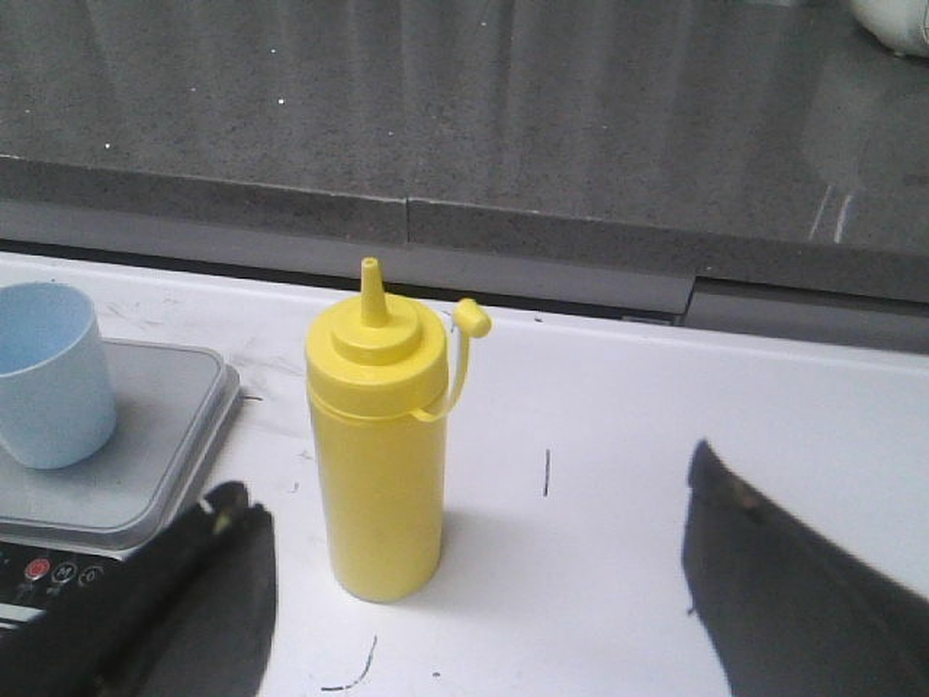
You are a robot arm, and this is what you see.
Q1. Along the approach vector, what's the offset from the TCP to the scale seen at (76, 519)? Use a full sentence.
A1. The forward distance from the fingertips along the tool axis to the scale seen at (76, 519) is 0.221 metres.

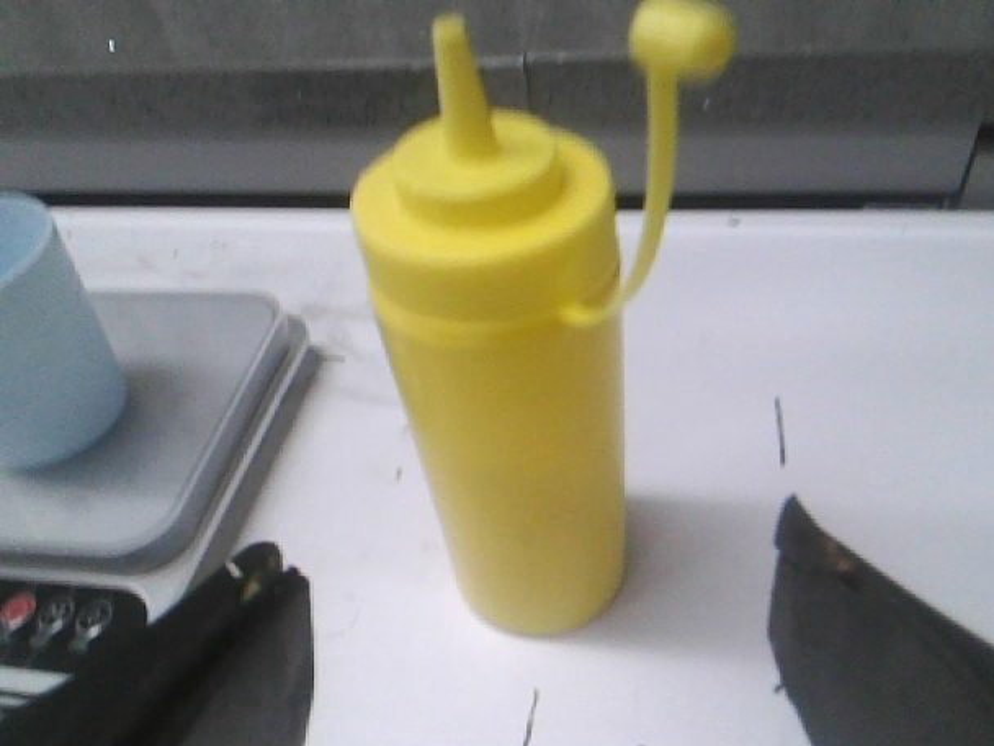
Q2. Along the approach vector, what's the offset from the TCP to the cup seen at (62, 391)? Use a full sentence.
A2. The forward distance from the fingertips along the tool axis to the cup seen at (62, 391) is 0.169 metres.

